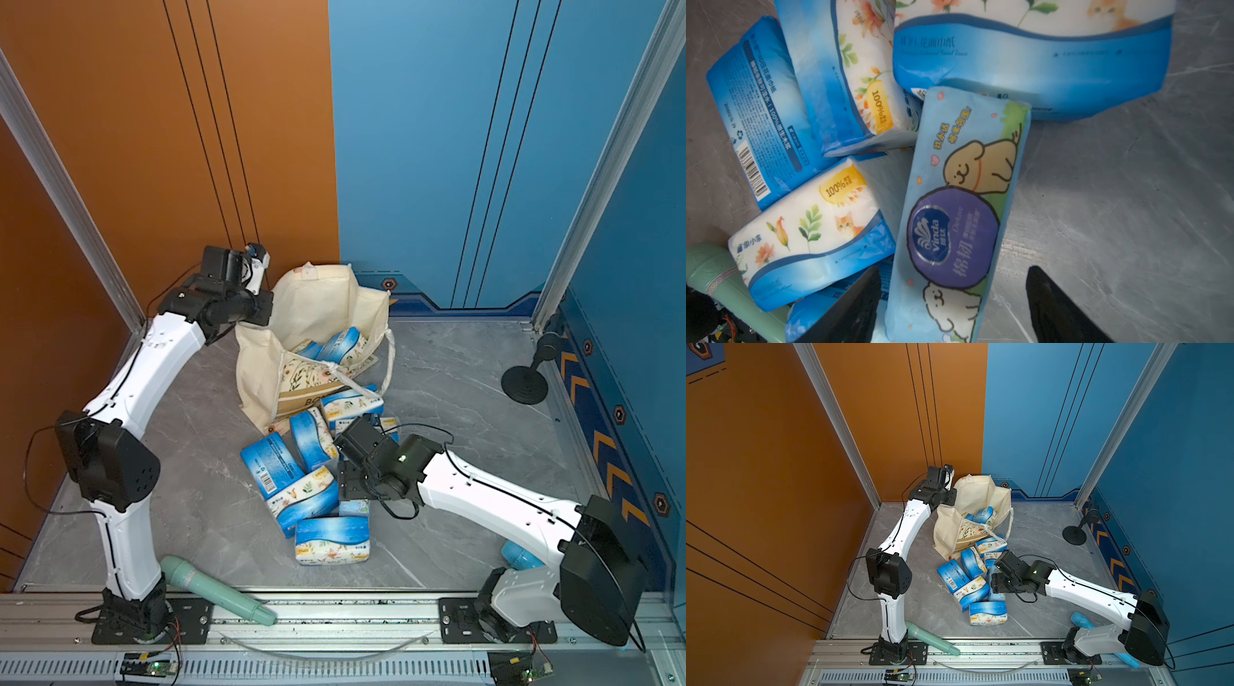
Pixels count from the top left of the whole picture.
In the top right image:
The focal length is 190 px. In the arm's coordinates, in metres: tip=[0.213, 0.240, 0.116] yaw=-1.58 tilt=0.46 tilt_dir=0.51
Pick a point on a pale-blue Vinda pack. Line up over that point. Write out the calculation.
Pale-blue Vinda pack: at (953, 207)
Spot straight below the gripper: (955, 277)
Error right in the picture ~ -0.001 m
Error up in the picture ~ 0.033 m
Picture right, in the arm's axes = (cos(yaw), sin(yaw)) = (cos(-1.58), sin(-1.58)) = (-0.009, -1.000)
Picture up, in the arm's axes = (-sin(yaw), cos(yaw)) = (1.000, -0.009)
Move = error right * picture right + error up * picture up = -0.001 * (-0.009, -1.000) + 0.033 * (1.000, -0.009) = (0.033, 0.001) m
Goal = tip + move = (0.213, 0.240) + (0.033, 0.001) = (0.246, 0.241) m
Distance to move = sqrt(0.033**2 + 0.001**2) = 0.033 m
Lined up already (within 0.02 m)? 0.033 >= 0.02, so no
